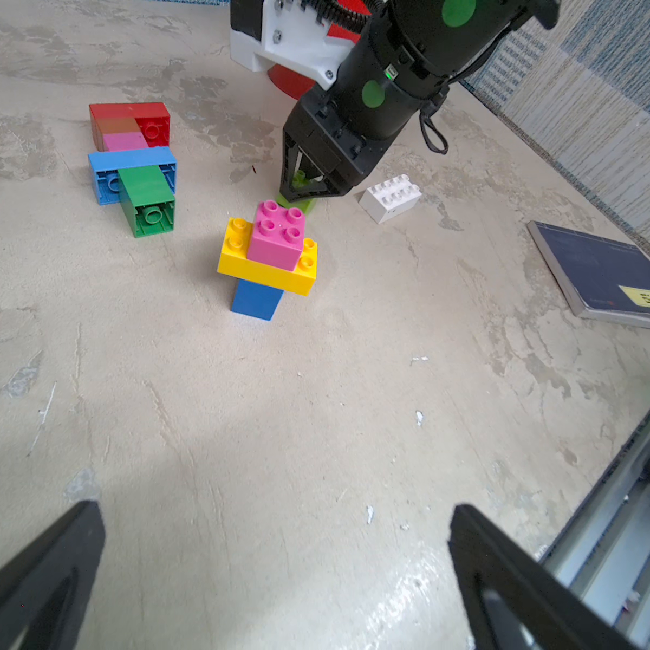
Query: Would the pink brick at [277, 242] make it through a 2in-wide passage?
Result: Yes
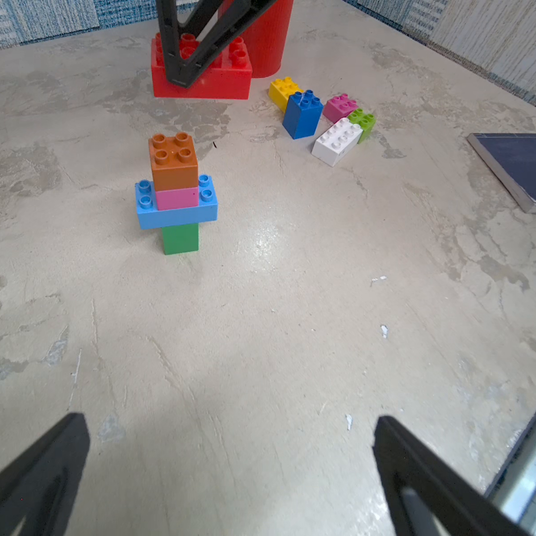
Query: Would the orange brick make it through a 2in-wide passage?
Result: Yes
